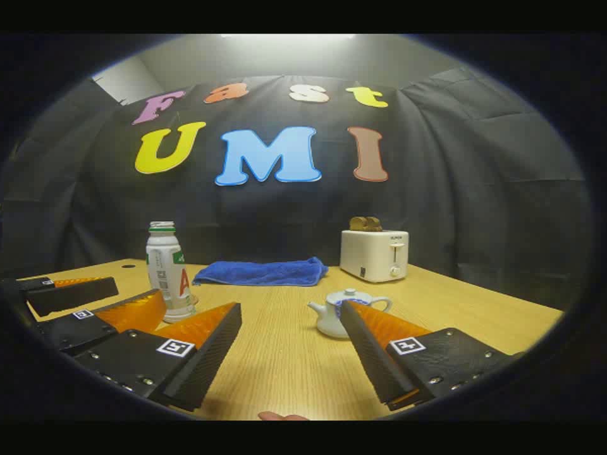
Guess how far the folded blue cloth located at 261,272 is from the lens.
around 51.2 centimetres
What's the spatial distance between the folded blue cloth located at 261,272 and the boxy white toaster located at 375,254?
around 29.9 centimetres
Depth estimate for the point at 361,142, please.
around 71.9 centimetres
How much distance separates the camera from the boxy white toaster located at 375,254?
around 47.8 centimetres
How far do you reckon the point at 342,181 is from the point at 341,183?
around 1.2 centimetres
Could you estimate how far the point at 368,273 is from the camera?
around 49.1 centimetres
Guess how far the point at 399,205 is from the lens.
around 73.3 centimetres
